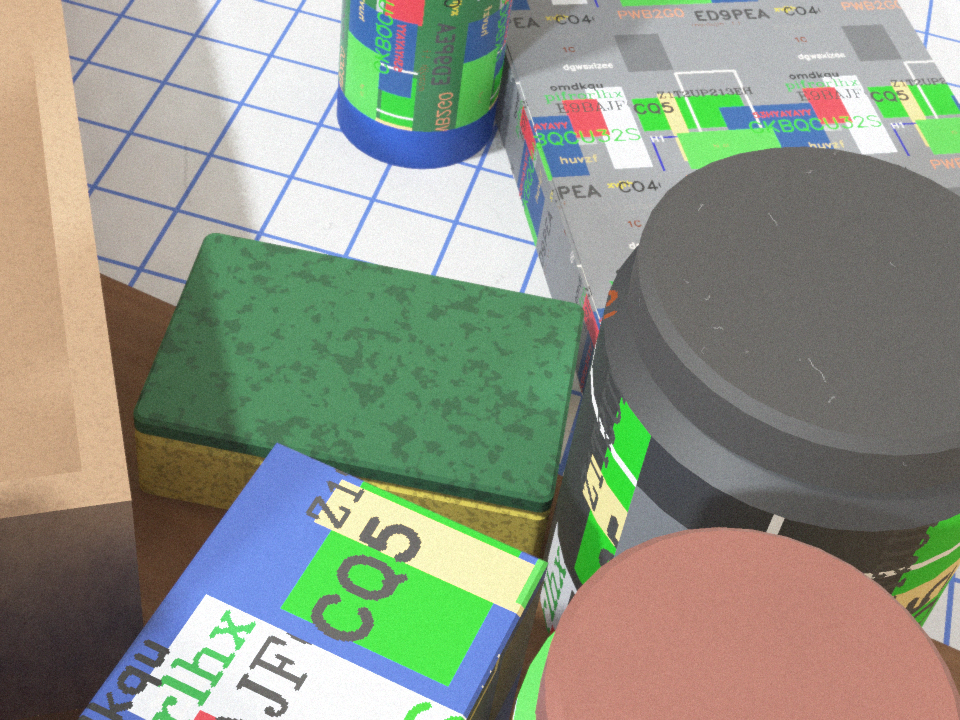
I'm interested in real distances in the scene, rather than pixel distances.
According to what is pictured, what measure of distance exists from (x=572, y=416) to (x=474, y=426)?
0.174 ft

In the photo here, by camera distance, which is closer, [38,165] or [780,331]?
[780,331]

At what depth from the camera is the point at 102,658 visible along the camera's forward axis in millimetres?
338

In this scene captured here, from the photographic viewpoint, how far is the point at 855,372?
282mm

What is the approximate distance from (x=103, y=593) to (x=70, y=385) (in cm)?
10.0

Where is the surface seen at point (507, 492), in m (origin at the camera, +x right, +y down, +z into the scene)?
(0.006, 0.031, 0.365)

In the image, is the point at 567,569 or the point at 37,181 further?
the point at 37,181

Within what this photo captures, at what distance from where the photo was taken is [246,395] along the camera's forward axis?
1.229ft

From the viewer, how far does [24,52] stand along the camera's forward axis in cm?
49.0

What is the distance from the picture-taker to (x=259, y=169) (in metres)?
0.47

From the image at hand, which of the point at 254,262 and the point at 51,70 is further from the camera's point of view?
the point at 254,262

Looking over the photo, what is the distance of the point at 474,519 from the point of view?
14.72 inches

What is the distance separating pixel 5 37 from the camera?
0.49m

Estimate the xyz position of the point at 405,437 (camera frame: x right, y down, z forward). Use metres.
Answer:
(-0.018, 0.018, 0.372)

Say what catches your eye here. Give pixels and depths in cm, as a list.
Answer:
- sponge (361, 384): 38.1 cm

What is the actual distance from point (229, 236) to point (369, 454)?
7.8 cm

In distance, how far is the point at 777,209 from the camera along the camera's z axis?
12.15 inches

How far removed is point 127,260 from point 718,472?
21.5 centimetres
